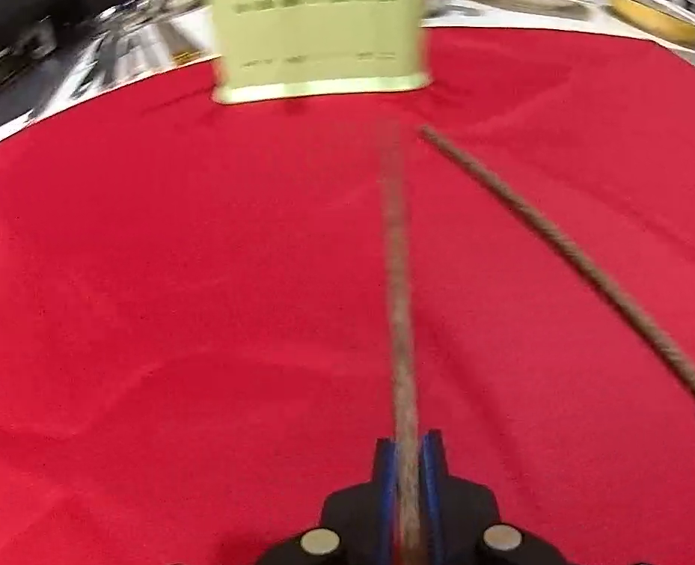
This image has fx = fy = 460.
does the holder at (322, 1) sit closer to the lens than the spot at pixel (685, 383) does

Nope

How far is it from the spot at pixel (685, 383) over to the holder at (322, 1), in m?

0.271 m

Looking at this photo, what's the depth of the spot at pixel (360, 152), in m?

0.234 m

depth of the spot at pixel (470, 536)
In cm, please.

7.3 cm

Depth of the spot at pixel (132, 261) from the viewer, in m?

0.191 m

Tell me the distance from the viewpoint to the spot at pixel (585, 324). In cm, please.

15.6 cm

